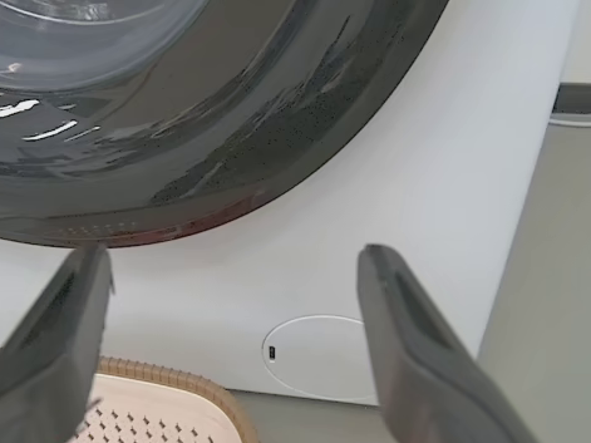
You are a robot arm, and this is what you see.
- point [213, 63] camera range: 32.7 centimeters
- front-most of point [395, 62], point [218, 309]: Point [395, 62]
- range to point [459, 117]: 35.1 centimeters
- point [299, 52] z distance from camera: 31.2 centimeters
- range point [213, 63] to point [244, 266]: 16.3 centimeters
